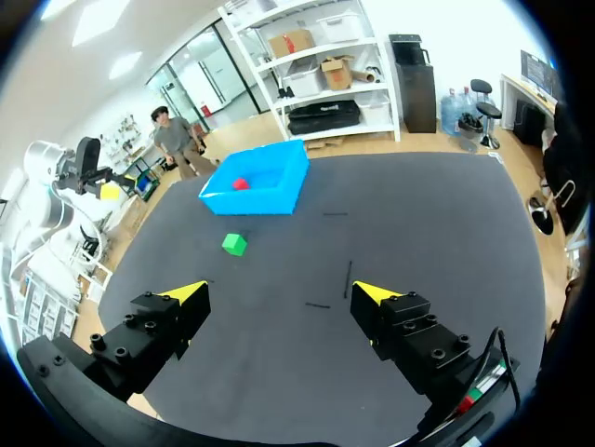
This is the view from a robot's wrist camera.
What distance is the surface at (241, 311) from the camera at?
28.5 cm
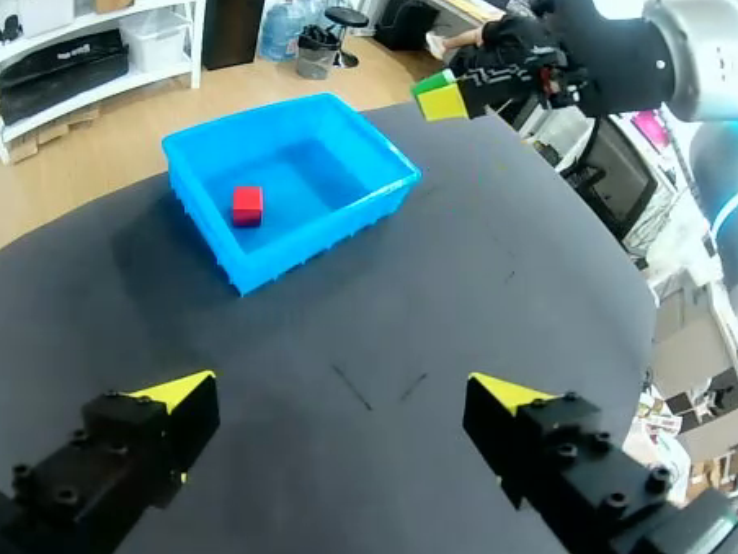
What distance is the box located at (232, 252) from the camera at?
24.1 cm
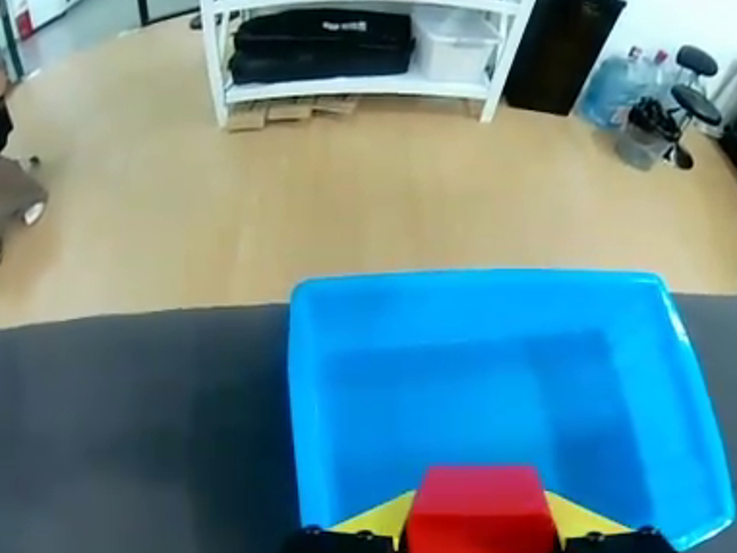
What distance is the red cube located at (476, 550) from the camera at?
7.5 cm
